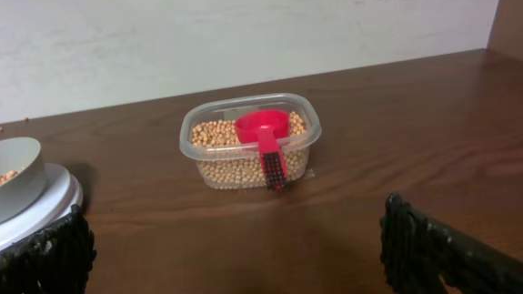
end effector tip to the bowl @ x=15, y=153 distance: 37.8 cm
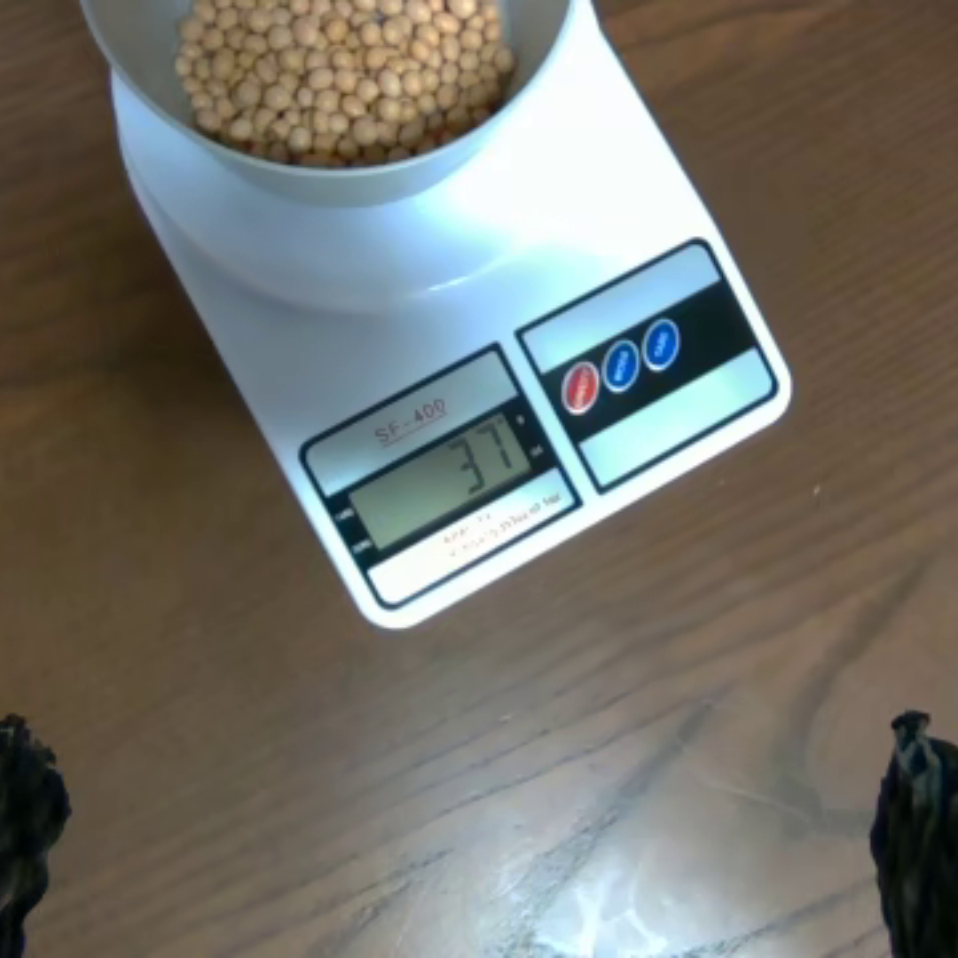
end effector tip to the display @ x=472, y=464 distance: 16.6 cm
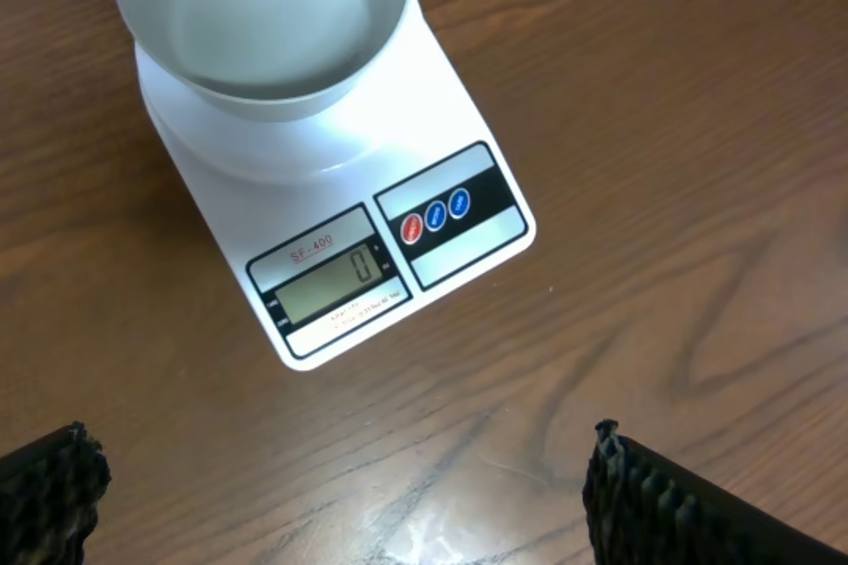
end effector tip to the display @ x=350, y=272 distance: 16.7 cm
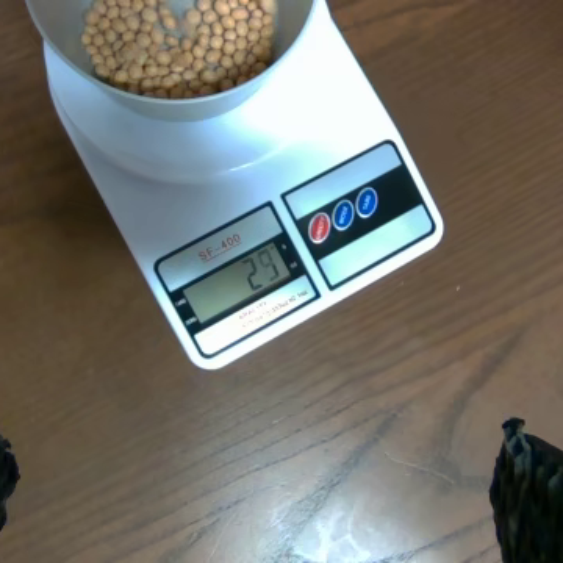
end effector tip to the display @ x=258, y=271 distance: 16.7 cm
